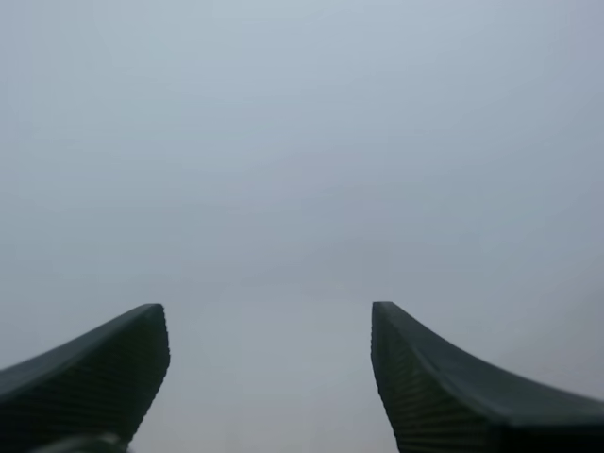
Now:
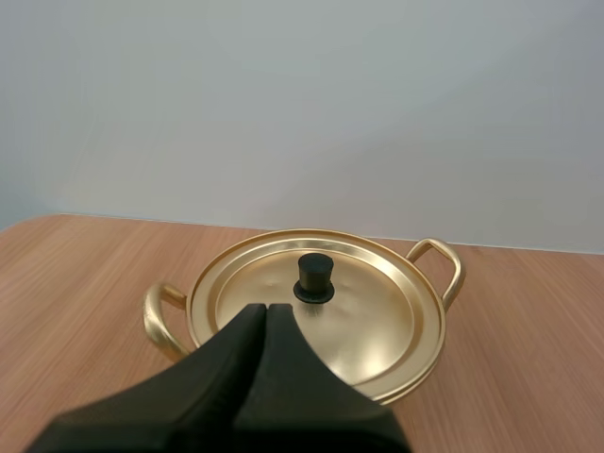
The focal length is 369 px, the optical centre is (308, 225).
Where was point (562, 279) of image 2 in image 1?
out of view
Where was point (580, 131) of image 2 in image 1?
out of view
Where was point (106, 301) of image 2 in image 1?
out of view
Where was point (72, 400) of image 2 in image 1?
out of view
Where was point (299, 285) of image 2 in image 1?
out of view
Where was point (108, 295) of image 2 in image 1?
out of view
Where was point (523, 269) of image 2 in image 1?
out of view
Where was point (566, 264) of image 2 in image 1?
out of view
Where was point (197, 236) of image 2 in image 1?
out of view
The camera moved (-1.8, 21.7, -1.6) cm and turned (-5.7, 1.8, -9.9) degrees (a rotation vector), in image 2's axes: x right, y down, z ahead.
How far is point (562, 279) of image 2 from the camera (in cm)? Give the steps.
In image 1: out of view, so can't triangulate
Depth by eye ~ 39.4 cm
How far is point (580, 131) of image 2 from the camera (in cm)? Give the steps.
In image 1: out of view, so can't triangulate
Depth by eye ~ 37.0 cm
